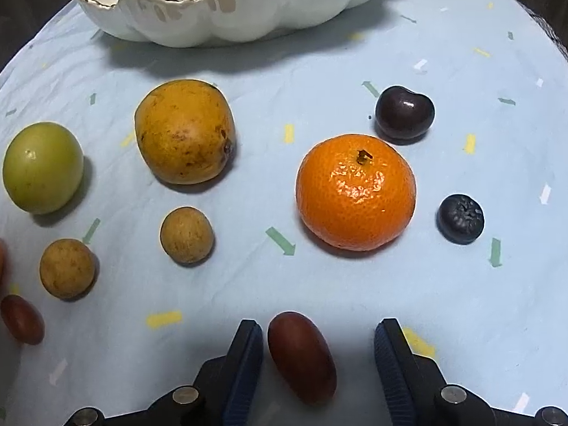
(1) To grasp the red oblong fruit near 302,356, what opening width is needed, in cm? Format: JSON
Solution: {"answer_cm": 1.9}
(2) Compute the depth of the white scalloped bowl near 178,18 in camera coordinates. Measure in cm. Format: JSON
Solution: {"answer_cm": 16.0}
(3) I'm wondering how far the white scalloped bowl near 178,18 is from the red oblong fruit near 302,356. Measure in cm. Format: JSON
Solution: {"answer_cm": 18.7}
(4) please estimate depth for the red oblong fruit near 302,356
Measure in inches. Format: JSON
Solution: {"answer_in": 4.3}
